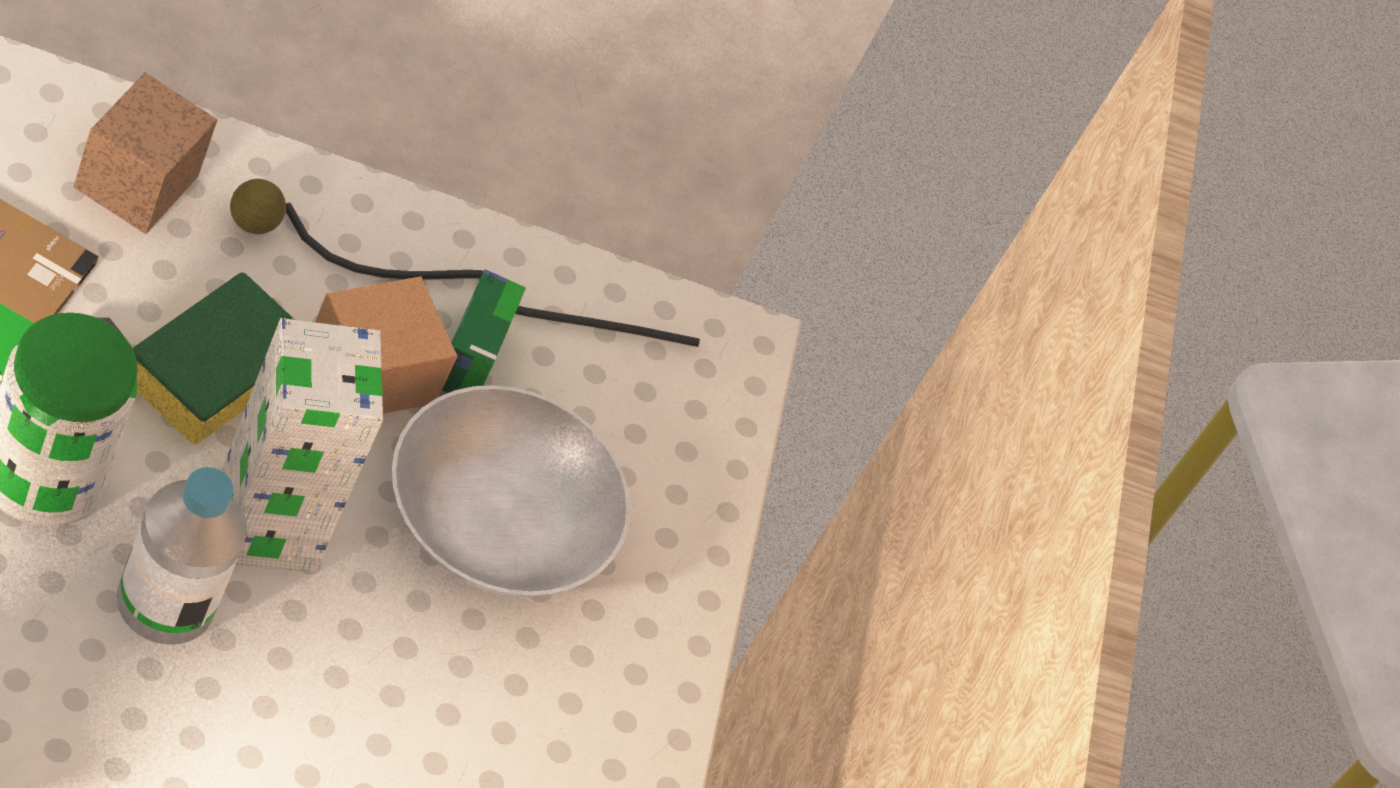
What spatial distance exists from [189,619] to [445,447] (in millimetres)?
250

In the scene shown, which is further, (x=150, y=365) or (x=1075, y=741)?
(x=150, y=365)

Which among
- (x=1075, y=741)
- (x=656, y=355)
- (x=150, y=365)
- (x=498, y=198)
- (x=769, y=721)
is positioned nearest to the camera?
(x=1075, y=741)

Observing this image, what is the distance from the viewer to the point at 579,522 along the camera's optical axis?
2.465m

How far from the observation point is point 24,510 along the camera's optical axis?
2.320 m

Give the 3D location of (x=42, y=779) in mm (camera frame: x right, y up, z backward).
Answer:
(-417, -244, -2236)

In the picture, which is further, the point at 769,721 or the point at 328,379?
the point at 769,721

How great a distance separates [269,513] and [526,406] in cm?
23.5

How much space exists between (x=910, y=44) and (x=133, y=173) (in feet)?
5.643

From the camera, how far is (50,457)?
2269mm

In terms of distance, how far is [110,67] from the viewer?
3033 mm

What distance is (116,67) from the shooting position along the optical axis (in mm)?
3031

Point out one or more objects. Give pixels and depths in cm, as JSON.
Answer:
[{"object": "jar", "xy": [63, 417], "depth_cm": 223.8}, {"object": "box", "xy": [483, 330], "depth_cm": 248.3}]

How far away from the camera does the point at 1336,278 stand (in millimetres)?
4047

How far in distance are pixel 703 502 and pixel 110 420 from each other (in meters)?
0.469

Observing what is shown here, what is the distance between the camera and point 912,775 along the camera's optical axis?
7.567 feet

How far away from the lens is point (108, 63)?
302.9 cm

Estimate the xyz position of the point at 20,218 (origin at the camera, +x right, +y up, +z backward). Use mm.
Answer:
(-474, 122, -2462)
